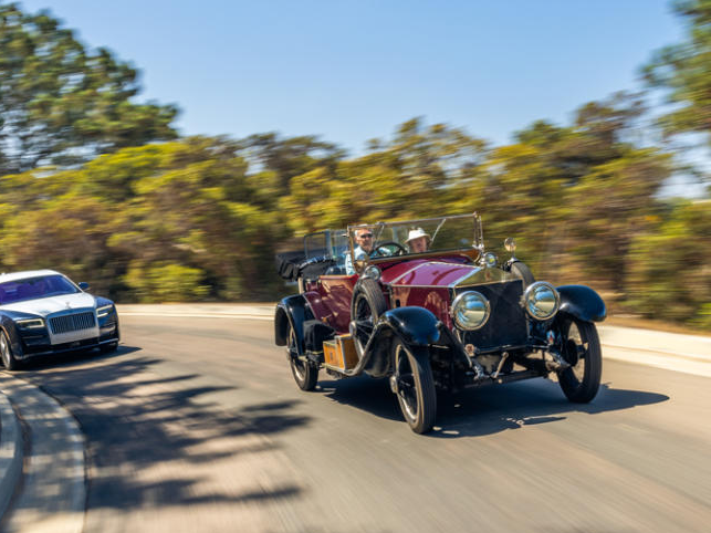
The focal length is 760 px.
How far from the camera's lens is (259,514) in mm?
4536

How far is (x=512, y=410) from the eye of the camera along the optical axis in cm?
680

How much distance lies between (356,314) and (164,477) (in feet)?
8.81

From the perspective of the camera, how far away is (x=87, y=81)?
33.4 metres

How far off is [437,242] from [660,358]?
9.58ft

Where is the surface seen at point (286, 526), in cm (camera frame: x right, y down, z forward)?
(-39, 148, 432)

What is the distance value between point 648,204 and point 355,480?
28.0 feet

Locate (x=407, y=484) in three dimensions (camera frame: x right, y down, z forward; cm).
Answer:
(33, 141, 495)

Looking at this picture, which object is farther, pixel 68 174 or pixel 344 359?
pixel 68 174

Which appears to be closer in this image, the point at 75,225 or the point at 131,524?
the point at 131,524

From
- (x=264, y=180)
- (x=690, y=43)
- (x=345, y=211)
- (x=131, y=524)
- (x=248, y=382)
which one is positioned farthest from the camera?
(x=264, y=180)

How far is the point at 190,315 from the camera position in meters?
18.2

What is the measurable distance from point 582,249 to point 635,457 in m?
8.08

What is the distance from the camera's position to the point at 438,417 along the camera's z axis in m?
6.73

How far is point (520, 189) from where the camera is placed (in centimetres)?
1430

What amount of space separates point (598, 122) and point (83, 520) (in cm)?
1148

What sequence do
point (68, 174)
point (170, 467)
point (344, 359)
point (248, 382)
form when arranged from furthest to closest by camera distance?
point (68, 174) → point (248, 382) → point (344, 359) → point (170, 467)

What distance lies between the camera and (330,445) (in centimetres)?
607

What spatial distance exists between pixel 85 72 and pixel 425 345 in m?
31.7

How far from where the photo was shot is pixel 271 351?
11605 mm

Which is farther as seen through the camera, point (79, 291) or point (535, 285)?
point (79, 291)

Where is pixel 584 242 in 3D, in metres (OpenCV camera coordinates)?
(3.78, -0.40, 12.94)

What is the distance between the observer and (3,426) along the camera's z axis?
6855 mm
